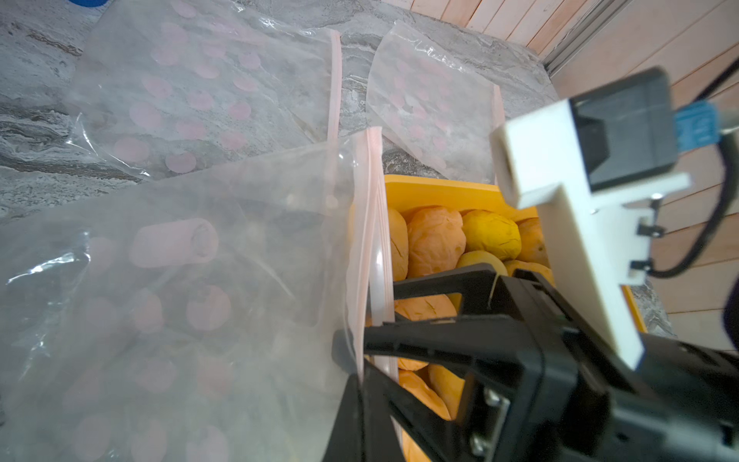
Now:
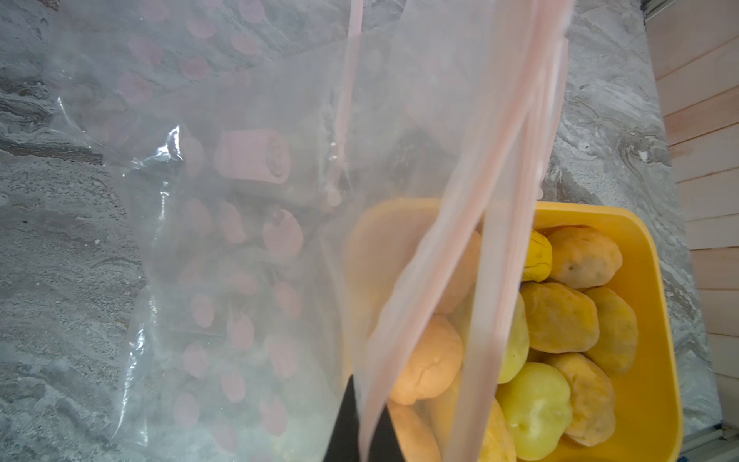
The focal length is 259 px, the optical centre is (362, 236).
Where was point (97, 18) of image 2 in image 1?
[113, 62]
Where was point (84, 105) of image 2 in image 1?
[96, 129]
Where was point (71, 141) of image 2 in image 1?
[80, 159]
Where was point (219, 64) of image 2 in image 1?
[222, 98]
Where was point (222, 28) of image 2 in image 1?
[224, 72]
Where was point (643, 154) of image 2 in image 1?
hidden
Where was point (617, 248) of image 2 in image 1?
hidden
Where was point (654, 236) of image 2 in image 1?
hidden
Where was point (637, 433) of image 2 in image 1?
hidden
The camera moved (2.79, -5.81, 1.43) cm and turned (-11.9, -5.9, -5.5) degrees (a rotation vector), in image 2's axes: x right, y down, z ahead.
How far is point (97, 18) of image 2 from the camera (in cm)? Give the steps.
Same point in image 1: (113, 62)
Lens distortion: small, but non-square pixels can throw off triangulation
Estimated depth ~ 22.6 cm
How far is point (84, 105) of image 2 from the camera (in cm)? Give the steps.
Same point in image 1: (96, 129)
Lens distortion: small
Corrected for the turn = (96, 129) rotated by (11.9, 5.9, 5.5) degrees = (132, 48)
Shift in y = 48 - 105 = -57 px
Pixels from centre = 48 - 236 = -188 px
Depth = (focal length * move down - pixels from centre * move ahead) / shift = (259 * (-5.81) - (-188) * 1.43) / (-57) = (-1504.79 - (-268.84)) / (-57) = -1235.95 / (-57) = 21.7 cm
